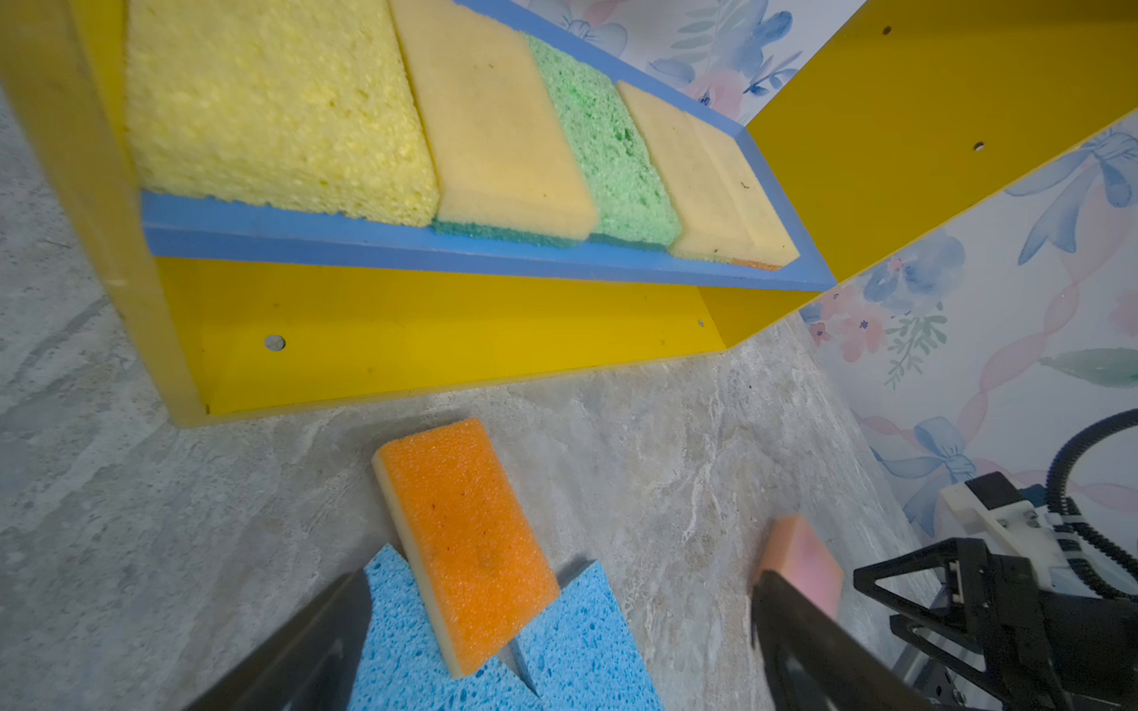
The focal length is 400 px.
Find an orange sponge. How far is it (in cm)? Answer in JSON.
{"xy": [480, 566], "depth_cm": 21.8}
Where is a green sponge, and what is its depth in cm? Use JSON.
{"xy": [610, 151], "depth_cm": 21.0}
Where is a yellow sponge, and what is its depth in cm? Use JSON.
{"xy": [729, 218], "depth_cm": 25.8}
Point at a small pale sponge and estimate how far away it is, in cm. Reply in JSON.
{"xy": [511, 181], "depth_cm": 15.2}
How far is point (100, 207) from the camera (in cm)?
9.2
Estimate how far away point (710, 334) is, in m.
0.49
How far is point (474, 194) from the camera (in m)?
0.14
